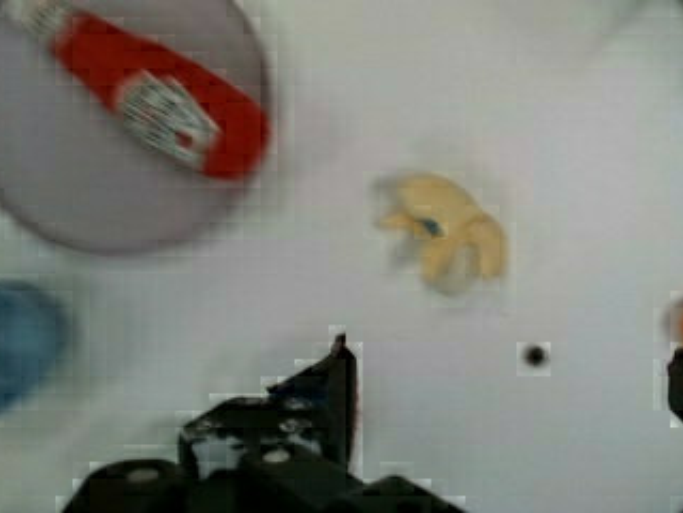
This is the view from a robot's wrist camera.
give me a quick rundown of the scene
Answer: A white surface seen from above, with a red labelled bottle lying on a round greyish plate at upper left and a small yellow toy-like object with several limbs near the middle. A blurry blue object is cut off at the left edge, and there's a small dark spot at right. Black gripper parts show along the bottom and at the right edge.
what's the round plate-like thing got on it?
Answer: A red bottle with a white label is lying on it.
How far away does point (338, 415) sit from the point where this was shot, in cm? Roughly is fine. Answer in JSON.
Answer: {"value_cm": 12}
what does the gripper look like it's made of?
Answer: Black plastic or metal, hard to tell which.
